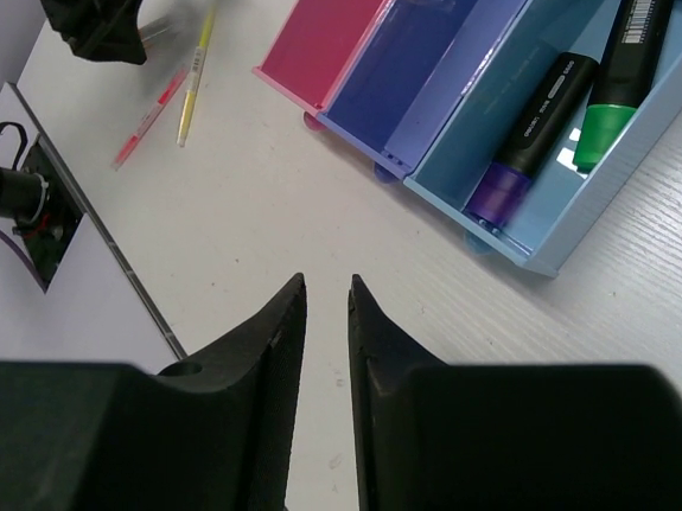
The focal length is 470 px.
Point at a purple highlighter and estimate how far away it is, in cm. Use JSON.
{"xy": [503, 187], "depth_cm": 27.0}
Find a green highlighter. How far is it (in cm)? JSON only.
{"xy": [622, 89], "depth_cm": 23.7}
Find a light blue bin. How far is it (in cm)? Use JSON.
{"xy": [568, 13], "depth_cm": 24.7}
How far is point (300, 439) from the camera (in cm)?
33.8
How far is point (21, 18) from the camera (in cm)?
73.0
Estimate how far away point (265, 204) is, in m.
0.39
